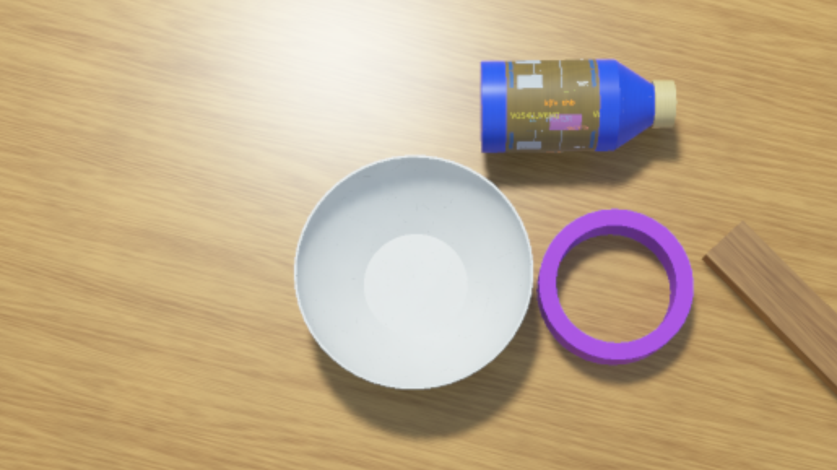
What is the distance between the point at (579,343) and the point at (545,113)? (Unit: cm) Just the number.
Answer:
14.5
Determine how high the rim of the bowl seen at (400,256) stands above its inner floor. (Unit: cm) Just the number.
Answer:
4.3
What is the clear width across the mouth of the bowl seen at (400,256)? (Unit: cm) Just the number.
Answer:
14.5
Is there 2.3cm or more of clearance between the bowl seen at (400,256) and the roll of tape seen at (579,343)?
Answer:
no
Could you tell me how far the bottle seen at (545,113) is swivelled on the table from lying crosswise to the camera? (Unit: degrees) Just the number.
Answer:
0
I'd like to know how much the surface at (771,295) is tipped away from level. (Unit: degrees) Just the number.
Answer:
0
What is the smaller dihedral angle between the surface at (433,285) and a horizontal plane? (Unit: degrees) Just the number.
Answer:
0
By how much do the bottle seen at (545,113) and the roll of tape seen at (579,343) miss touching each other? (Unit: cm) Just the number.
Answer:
3.9
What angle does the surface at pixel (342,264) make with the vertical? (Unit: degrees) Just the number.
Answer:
53
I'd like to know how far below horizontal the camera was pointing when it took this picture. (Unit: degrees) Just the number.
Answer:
76
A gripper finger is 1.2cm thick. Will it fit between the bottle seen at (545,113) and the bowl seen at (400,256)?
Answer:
yes
